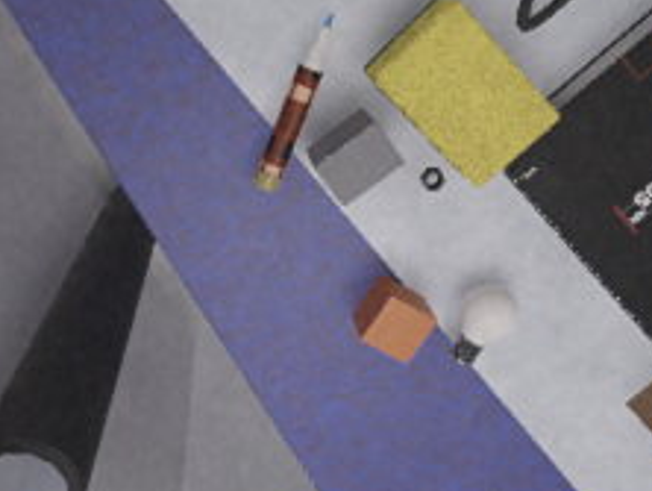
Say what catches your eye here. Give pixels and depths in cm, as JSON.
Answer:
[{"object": "marker", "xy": [292, 113], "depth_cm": 41.2}, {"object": "cube", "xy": [395, 319], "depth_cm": 44.9}, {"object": "bulb", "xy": [483, 321], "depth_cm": 46.0}, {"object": "block", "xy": [353, 157], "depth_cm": 39.8}, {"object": "sponge", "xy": [462, 89], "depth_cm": 39.6}]

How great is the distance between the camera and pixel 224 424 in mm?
1235

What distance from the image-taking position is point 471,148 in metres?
0.409

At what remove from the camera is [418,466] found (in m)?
0.541

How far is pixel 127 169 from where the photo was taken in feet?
1.406

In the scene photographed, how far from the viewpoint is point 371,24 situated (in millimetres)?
415

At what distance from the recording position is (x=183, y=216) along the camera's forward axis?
445 millimetres

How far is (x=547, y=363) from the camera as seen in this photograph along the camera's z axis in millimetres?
517
